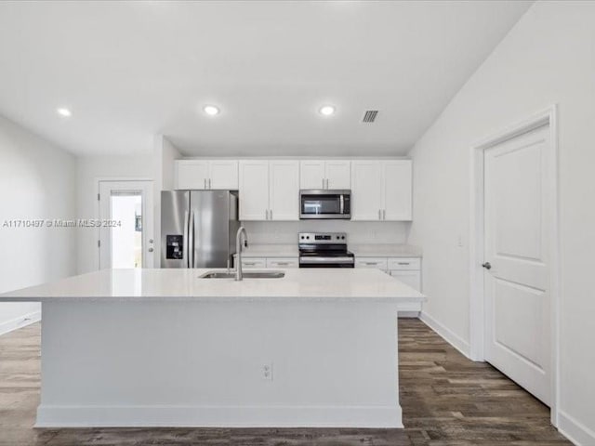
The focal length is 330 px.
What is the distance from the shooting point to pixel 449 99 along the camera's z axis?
11.6ft

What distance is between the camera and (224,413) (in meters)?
2.06

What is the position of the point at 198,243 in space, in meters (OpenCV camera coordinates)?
(-1.20, 0.25, 3.98)

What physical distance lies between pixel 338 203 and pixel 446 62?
6.75 ft

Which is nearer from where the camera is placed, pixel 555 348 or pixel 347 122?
pixel 555 348

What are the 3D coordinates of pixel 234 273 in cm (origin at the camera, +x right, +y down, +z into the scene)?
(-50, 40, 261)

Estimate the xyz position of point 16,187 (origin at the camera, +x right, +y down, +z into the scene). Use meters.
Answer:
(-3.37, -0.43, 3.95)

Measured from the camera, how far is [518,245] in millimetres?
2578

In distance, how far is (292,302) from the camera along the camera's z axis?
2.03m

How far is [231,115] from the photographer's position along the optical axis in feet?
12.6

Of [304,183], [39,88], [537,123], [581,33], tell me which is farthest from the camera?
[304,183]

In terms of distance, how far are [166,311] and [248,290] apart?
0.57m

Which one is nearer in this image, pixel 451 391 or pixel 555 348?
pixel 555 348

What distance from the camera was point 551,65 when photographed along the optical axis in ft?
6.98

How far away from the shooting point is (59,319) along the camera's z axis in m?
2.08

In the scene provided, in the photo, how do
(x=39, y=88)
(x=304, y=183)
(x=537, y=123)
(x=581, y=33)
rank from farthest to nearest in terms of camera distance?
1. (x=304, y=183)
2. (x=39, y=88)
3. (x=537, y=123)
4. (x=581, y=33)

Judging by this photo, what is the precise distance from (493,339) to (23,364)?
4.21m

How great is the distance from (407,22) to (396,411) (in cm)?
280

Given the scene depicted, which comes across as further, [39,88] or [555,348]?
[39,88]

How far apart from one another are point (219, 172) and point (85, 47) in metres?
2.07

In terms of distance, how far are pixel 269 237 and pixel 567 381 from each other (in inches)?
144

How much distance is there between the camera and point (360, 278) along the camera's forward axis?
7.78 ft

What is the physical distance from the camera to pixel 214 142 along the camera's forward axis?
14.7 ft
